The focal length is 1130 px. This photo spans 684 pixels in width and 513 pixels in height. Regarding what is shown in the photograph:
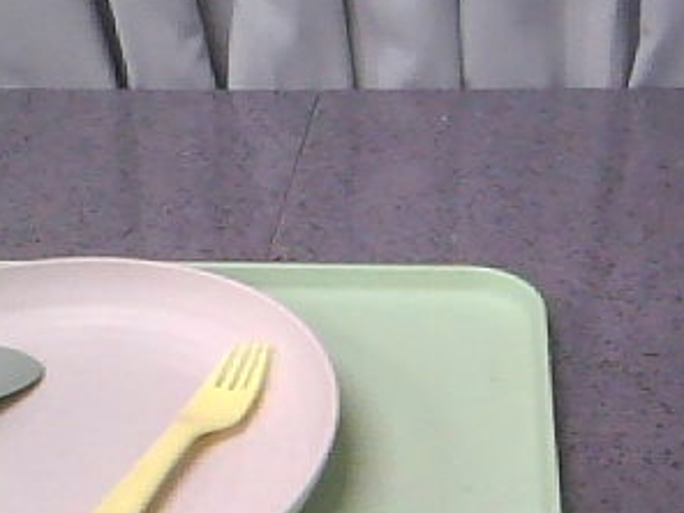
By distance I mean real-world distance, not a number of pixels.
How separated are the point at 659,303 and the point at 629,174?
128 millimetres

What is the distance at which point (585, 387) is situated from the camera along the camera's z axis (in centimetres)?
45.8

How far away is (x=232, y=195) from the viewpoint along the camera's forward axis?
61.9 cm

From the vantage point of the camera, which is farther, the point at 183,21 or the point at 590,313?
the point at 183,21

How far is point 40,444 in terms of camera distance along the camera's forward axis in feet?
1.425

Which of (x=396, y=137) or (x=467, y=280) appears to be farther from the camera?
(x=396, y=137)

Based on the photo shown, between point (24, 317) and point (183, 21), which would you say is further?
point (183, 21)

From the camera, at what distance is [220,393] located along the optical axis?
1.460ft

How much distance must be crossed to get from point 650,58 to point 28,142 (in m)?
0.385

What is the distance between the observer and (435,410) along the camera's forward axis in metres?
0.445

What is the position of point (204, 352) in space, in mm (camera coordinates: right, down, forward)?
(-57, 40, 472)

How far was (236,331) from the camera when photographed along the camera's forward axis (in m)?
0.470

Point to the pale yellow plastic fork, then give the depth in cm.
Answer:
[151, 484], 40.4 cm

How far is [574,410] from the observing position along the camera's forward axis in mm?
445

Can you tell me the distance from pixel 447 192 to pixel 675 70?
21.1 cm

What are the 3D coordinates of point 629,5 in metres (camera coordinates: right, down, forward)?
(0.179, -0.155, 0.721)

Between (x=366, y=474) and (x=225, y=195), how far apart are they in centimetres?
24.5

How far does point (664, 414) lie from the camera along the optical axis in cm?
43.9
